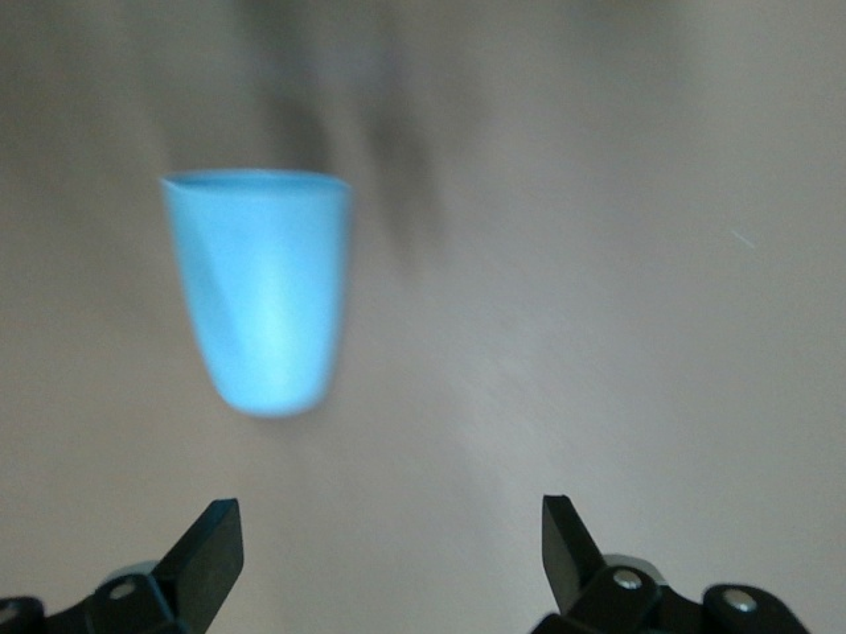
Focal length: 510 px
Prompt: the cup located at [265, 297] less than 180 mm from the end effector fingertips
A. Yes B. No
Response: A

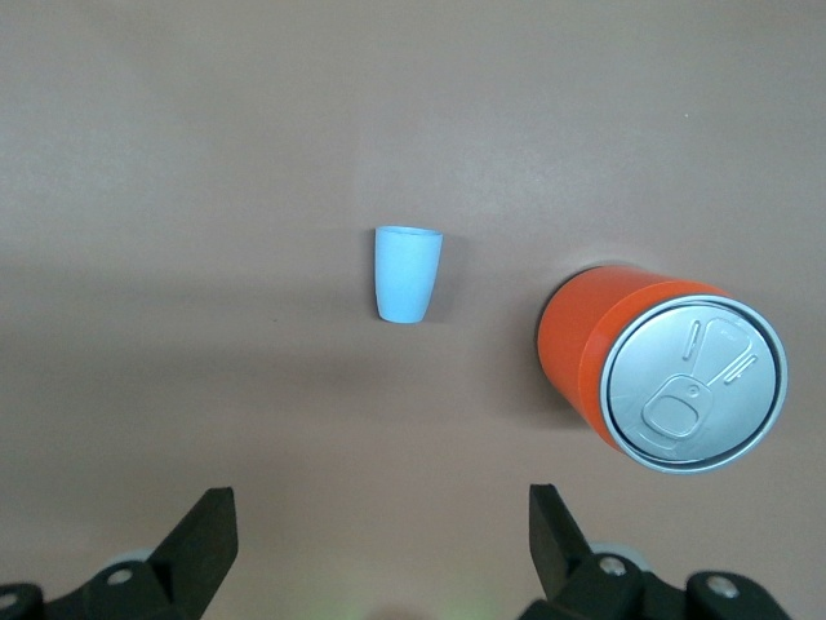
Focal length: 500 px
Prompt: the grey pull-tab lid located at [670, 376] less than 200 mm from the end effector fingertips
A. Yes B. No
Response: B

